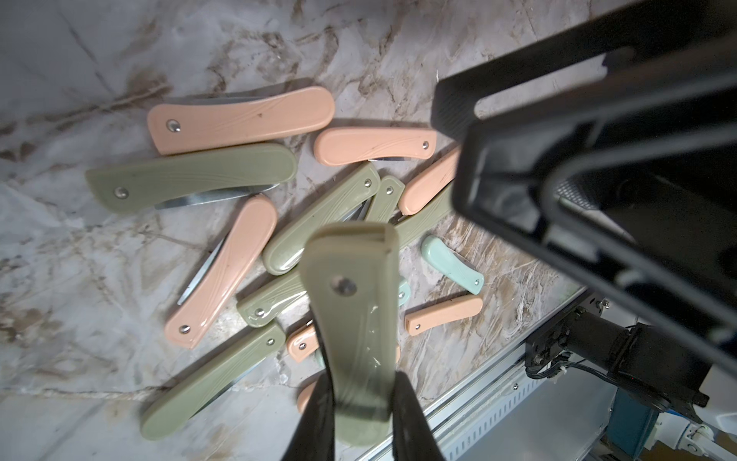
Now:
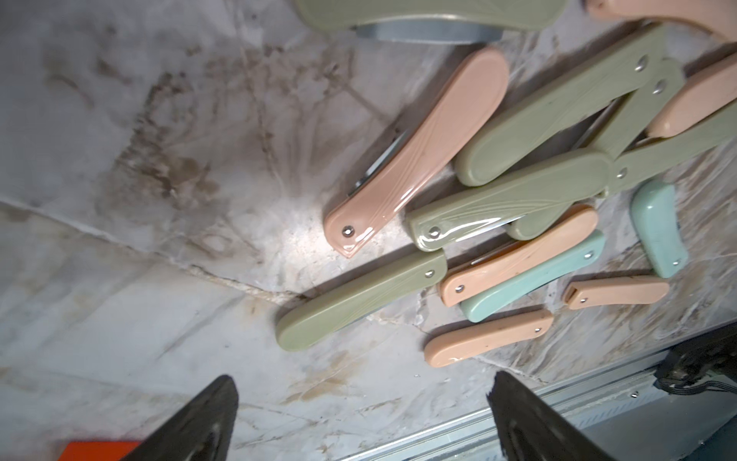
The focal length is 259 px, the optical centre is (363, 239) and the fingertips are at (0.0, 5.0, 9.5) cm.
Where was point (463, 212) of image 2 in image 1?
[277, 293]
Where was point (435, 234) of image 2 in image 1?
[260, 313]
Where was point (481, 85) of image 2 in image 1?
[256, 218]
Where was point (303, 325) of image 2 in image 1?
[163, 413]
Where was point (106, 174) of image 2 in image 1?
out of view
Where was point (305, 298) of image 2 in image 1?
[166, 389]
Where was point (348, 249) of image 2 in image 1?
[189, 342]
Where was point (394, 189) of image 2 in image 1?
[213, 292]
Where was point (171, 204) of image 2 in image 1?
[18, 345]
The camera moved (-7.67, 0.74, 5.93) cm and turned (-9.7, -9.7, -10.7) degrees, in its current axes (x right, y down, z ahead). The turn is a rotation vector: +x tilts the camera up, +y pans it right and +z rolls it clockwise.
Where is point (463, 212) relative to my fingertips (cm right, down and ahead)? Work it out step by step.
Same point in image 1: (277, 293)
Lens distortion: small
Corrected for the turn = (277, 293) rotated by (9.7, 9.7, 10.7) degrees = (320, 235)
Parallax in x = 320 - 463 = -143 px
Pixels from centre = 320 - 363 = -43 px
Depth = (focal length * move right - pixels from centre * move ahead) / parallax = (259 * (-7.67) - (-43) * 5.93) / (-143) = (-1986.53 - (-254.99)) / (-143) = -1731.54 / (-143) = 12.1 cm
Right of the camera = (x - centre x) * depth / focal length = (463 - 363) * 12.1 / 259 = 4.7 cm
Down from the camera = (y - centre y) * depth / focal length = (212 - 239) * 12.1 / 259 = -1.3 cm
Offset = (right, down, depth) - fingertips = (4.7, -1.3, 12.1) - (0.0, 5.0, 9.5) = (4.7, -6.3, 2.6) cm
Between the fingers? no
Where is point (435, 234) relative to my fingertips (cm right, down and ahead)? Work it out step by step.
Same point in image 1: (260, 313)
Lens distortion: small
Corrected for the turn = (260, 313) rotated by (9.7, 9.7, 10.7) degrees = (303, 250)
Parallax in x = 303 - 435 = -132 px
Pixels from centre = 303 - 363 = -60 px
Depth = (focal length * move right - pixels from centre * move ahead) / parallax = (259 * (-7.67) - (-60) * 5.93) / (-132) = (-1986.53 - (-355.8)) / (-132) = -1630.73 / (-132) = 12.4 cm
Right of the camera = (x - centre x) * depth / focal length = (435 - 363) * 12.4 / 259 = 3.4 cm
Down from the camera = (y - centre y) * depth / focal length = (234 - 239) * 12.4 / 259 = -0.2 cm
Offset = (right, down, depth) - fingertips = (3.4, -0.2, 12.4) - (0.0, 5.0, 9.5) = (3.4, -5.2, 2.9) cm
Between the fingers? no
